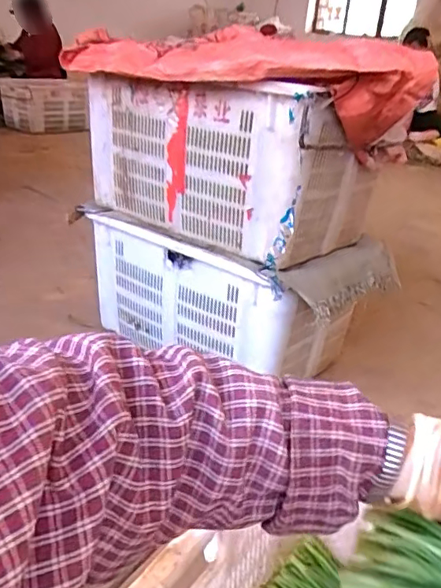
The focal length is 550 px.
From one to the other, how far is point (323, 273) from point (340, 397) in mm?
848

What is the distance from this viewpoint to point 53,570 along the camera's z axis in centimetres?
23.6

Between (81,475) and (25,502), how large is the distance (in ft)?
0.127

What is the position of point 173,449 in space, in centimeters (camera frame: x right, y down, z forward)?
(-2.6, 8.5, 29.9)

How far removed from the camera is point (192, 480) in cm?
31.8

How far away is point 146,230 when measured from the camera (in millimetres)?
1290

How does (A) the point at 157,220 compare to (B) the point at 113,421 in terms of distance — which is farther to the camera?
(A) the point at 157,220

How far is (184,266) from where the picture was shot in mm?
1272

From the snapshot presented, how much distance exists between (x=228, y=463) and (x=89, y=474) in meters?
0.087

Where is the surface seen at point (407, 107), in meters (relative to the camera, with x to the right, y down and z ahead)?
(0.341, -0.339, 1.006)

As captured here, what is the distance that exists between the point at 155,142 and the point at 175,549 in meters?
0.963

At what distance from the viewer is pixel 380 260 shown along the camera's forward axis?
1391 mm

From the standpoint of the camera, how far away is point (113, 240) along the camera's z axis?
1395 mm

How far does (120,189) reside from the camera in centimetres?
132.9

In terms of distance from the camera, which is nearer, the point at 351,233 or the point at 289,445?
the point at 289,445

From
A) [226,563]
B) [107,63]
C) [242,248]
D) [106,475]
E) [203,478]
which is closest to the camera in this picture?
[106,475]

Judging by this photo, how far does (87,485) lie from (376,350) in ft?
4.641

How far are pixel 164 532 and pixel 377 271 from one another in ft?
3.742

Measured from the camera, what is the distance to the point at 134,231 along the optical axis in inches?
51.45

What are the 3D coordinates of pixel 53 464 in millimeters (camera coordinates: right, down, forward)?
(-76, 78, 251)

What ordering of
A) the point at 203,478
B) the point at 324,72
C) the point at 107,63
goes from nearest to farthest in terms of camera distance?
the point at 203,478 < the point at 324,72 < the point at 107,63

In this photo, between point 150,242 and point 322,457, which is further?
point 150,242

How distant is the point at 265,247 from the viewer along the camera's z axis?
1.105m
